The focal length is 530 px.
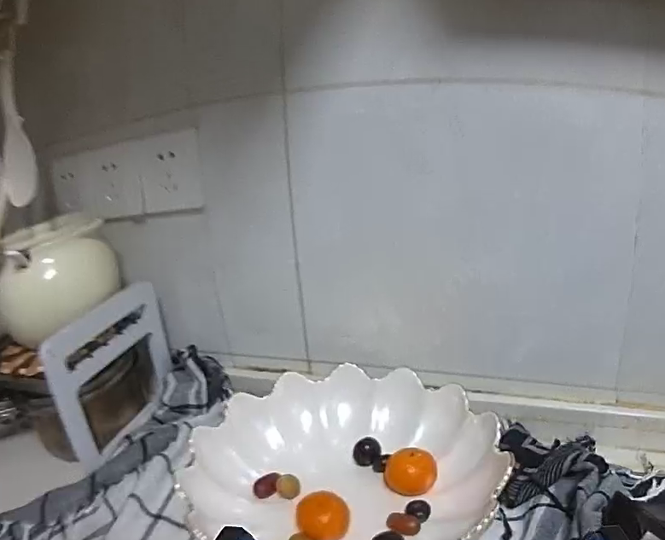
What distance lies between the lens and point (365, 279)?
538 mm

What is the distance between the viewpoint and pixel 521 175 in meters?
0.449

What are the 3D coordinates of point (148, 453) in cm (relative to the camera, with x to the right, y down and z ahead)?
(-20.6, 18.7, 52.4)

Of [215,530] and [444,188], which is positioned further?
[444,188]

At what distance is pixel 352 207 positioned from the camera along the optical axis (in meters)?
0.520

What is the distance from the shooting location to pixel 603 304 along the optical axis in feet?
1.482

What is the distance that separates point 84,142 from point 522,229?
531 mm

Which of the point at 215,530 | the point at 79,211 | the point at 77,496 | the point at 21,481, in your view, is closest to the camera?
the point at 215,530

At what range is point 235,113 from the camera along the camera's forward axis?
0.532 m

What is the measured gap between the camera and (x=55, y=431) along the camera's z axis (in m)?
0.536

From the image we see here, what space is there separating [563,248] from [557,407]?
0.165m

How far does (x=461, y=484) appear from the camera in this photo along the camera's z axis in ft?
1.385

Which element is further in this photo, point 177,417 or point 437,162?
point 177,417

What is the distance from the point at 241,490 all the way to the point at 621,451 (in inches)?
15.27

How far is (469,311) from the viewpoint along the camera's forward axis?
1.665 ft

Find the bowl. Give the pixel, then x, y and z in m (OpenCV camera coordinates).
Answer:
(277, 424), at (-0.057, 0.153, 0.513)

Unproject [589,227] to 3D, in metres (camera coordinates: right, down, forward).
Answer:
(0.228, -0.047, 0.437)

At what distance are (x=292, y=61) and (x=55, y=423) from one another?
1.502 feet
